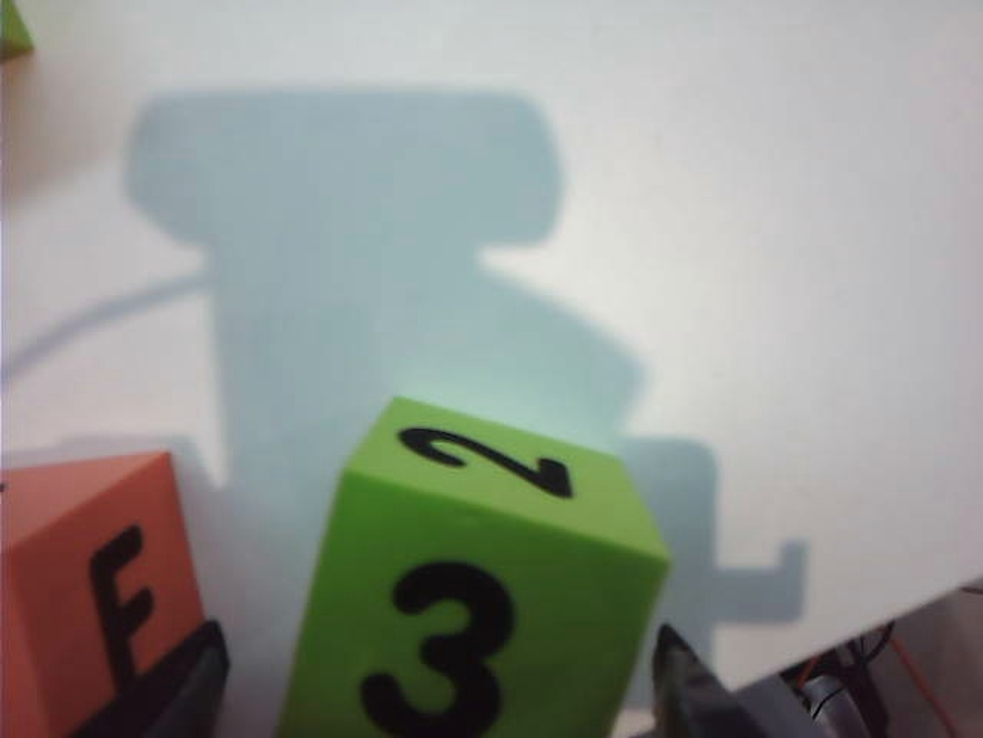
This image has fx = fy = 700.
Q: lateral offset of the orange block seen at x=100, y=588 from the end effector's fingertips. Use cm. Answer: 5.7cm to the left
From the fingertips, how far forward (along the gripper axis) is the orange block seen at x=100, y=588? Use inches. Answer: Approximately 0.7in
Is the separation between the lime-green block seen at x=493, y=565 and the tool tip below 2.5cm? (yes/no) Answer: Yes
